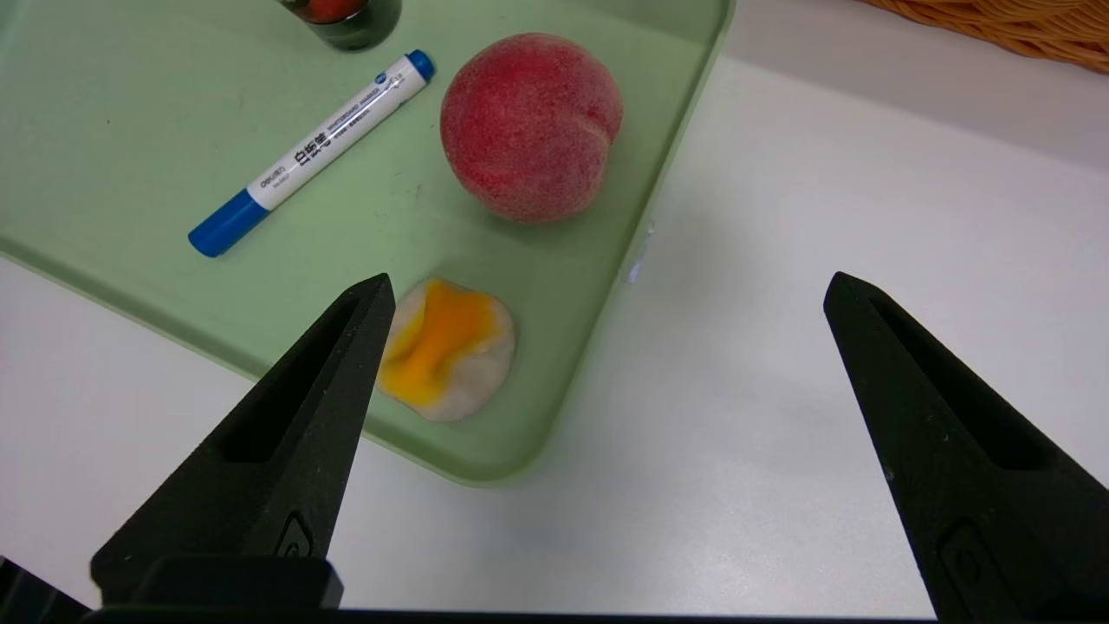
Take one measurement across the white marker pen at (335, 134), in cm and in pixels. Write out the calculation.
Actual size ~ 14.5 cm
Opposite edges: (197, 249), (428, 58)
Size in pixels = sqrt((428 - 197)**2 + (249 - 58)**2) = 300 px
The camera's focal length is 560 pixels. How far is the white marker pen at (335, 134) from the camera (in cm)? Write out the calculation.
Distance = focal length * actual size / size in pixels = 560 * 14.5 / 300 = 27.1 cm
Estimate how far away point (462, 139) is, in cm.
20.7
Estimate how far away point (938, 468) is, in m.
0.077
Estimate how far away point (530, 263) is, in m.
0.262
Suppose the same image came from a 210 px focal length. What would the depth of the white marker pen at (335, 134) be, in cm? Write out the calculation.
Distance = focal length * actual size / size in pixels = 210 * 14.5 / 300 = 10.2 cm
